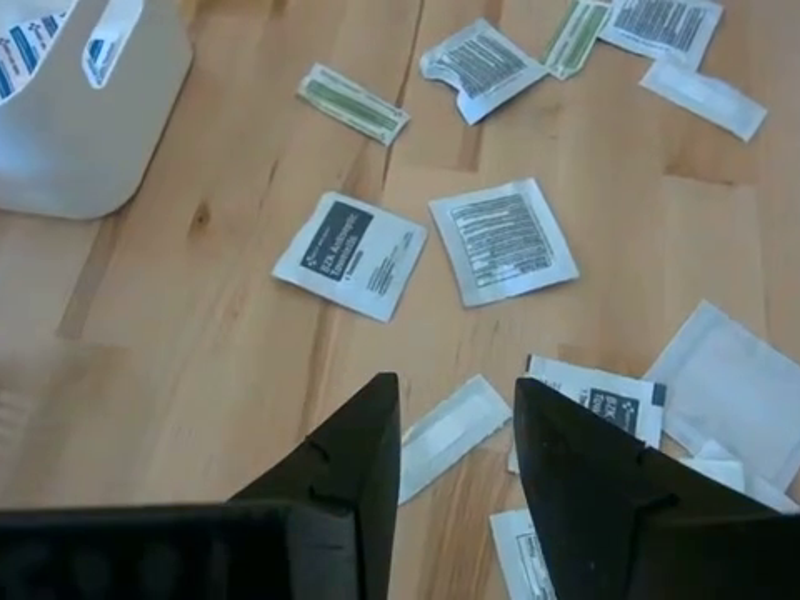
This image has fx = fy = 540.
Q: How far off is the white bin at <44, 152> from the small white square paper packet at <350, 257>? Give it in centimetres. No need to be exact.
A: 13 centimetres.
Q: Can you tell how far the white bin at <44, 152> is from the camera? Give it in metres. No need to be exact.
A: 0.21 metres.
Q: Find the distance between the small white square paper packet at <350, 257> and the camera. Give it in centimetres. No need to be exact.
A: 24 centimetres.
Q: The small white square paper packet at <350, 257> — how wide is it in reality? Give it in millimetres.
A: 55 millimetres.
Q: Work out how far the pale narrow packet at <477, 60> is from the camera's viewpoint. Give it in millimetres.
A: 283 millimetres.
